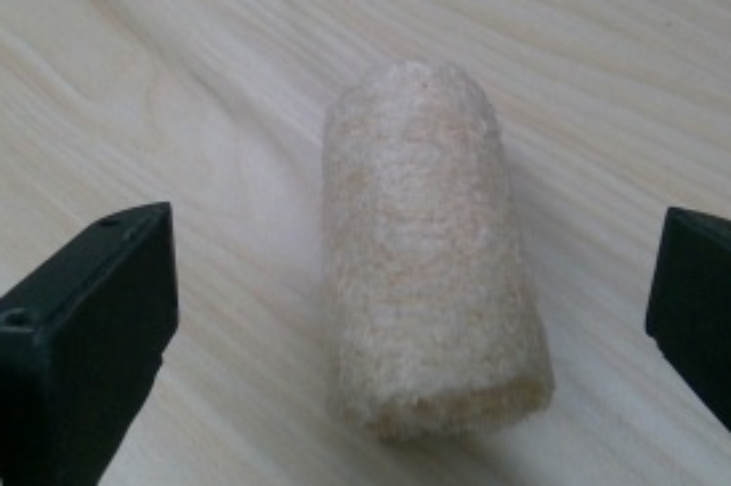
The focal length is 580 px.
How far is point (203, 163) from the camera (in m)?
0.18
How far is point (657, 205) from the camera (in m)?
0.18
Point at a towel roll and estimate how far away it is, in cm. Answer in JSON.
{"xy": [431, 256], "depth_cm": 11.8}
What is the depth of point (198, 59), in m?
0.20
